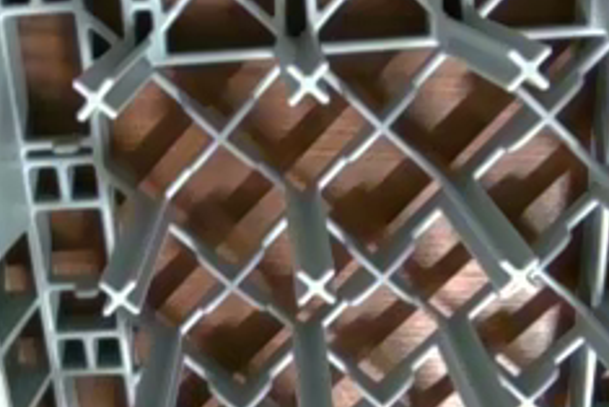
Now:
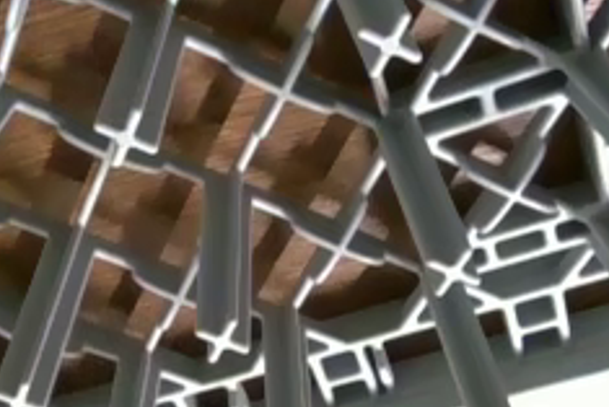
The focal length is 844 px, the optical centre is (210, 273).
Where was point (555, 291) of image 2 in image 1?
out of view
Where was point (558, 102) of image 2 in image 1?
out of view
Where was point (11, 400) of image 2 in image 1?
out of view
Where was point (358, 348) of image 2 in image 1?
out of view
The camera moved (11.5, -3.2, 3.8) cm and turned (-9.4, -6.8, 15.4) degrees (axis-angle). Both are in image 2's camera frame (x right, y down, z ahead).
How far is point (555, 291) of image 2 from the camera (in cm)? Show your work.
Same point in image 1: out of view, so can't triangulate
Depth by eye ~ 27.0 cm
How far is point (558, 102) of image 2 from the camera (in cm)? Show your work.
Same point in image 1: out of view, so can't triangulate
Depth by eye ~ 23.7 cm
